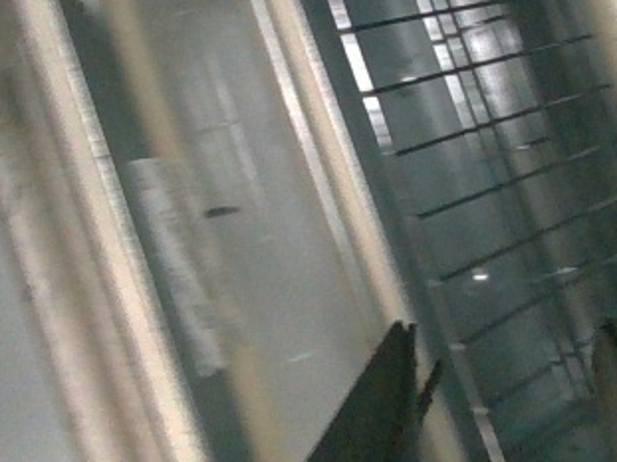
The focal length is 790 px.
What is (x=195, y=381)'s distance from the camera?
0.18 meters

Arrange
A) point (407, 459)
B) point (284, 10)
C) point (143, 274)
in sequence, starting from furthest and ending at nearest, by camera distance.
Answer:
point (284, 10) → point (143, 274) → point (407, 459)

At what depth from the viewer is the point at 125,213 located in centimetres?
17.2

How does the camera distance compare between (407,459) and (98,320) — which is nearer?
(407,459)

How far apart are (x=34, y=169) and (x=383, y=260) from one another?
0.524 ft

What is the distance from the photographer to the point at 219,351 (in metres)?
0.19

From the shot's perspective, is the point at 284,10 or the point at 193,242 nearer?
the point at 193,242

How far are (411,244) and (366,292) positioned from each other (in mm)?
34

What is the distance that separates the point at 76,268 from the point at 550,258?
0.25 metres

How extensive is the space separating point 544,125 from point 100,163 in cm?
26.1

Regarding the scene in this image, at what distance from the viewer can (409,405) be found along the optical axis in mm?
86

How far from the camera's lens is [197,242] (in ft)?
0.63

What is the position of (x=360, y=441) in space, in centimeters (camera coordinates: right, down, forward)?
(0.5, 2.0, 7.9)

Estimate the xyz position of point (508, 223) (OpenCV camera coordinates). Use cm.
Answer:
(9.4, -0.4, 36.2)

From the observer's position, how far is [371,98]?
1.136ft

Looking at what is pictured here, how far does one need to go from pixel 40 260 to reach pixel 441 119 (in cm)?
22.0

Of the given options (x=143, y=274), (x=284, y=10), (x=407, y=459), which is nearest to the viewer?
(x=407, y=459)

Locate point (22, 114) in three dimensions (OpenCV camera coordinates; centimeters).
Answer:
(-6.3, -2.6, 18.2)

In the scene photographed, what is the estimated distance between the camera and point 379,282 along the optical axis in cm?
31.1

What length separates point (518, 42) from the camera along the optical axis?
1.234 feet

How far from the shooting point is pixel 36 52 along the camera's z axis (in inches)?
6.75

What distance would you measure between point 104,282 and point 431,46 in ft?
0.77
